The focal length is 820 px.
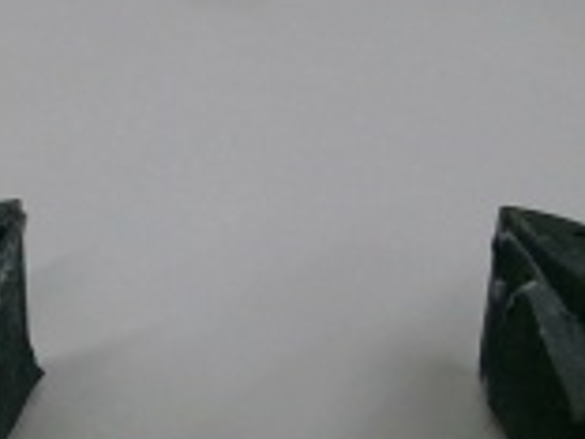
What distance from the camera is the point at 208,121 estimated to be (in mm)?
151

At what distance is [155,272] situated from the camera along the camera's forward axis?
10.6cm

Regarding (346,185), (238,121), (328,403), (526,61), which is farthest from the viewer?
(526,61)

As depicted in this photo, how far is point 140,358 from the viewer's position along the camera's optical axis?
0.341 ft

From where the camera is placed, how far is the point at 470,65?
0.573ft

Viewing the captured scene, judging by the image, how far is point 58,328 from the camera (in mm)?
105

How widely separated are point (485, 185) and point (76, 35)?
0.093 metres

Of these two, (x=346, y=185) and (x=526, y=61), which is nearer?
(x=346, y=185)

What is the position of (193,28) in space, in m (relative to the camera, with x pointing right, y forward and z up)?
(-0.022, 0.179, 0.042)

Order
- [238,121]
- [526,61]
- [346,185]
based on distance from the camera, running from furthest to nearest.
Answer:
[526,61]
[238,121]
[346,185]

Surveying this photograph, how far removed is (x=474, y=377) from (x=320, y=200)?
0.128 feet

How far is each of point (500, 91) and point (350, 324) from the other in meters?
0.079

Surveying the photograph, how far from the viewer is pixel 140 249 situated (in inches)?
4.29

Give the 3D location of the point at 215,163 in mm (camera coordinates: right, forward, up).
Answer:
(-13, 135, 9)

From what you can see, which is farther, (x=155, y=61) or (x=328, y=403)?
(x=155, y=61)

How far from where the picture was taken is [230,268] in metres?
0.107

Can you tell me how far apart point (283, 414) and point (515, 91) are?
3.70 inches

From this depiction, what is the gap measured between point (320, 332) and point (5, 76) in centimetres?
8.9

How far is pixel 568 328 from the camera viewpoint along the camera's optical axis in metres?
0.080

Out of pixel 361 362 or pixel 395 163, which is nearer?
pixel 361 362

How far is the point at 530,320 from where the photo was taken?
0.272 feet

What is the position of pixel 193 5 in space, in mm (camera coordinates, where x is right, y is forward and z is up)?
(-23, 188, 50)

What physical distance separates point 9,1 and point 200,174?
8.5 cm
